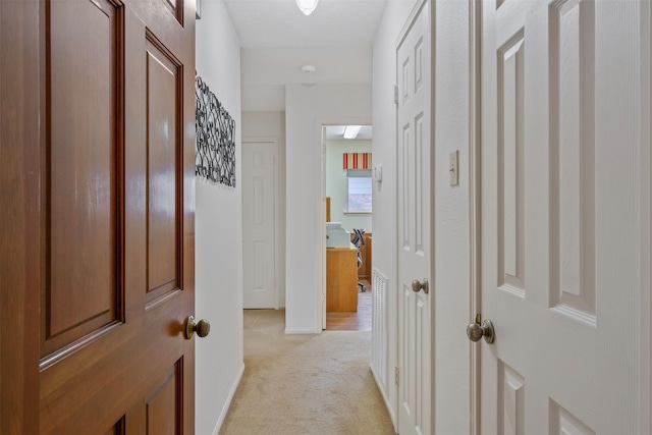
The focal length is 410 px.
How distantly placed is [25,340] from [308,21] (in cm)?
262

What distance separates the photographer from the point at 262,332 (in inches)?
160

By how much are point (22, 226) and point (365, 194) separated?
6985mm

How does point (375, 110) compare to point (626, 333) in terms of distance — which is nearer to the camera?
point (626, 333)

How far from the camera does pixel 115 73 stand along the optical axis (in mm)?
722

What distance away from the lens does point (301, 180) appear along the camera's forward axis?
4051mm

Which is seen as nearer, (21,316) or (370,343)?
(21,316)

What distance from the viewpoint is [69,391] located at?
23.1 inches

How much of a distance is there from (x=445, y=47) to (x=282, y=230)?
388 centimetres

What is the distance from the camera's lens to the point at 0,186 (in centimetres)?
45

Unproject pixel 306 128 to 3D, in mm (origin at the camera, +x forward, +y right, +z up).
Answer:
(3996, -195, 870)

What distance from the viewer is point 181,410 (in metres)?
1.04

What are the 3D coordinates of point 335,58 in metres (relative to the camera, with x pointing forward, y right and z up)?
(3.29, 0.08, 1.29)

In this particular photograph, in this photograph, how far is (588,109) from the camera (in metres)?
0.68

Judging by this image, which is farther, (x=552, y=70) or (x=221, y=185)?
(x=221, y=185)

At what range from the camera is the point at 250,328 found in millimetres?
4223

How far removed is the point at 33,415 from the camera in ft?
1.65

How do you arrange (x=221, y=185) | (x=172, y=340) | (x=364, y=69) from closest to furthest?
(x=172, y=340)
(x=221, y=185)
(x=364, y=69)

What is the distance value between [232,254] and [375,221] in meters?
1.02

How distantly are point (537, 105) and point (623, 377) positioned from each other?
0.52 m

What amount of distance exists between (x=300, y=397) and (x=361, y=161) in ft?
17.0

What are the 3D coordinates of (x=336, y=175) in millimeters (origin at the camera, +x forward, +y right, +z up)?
(7352, 193, 754)

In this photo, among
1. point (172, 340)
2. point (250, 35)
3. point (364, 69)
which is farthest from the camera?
point (364, 69)
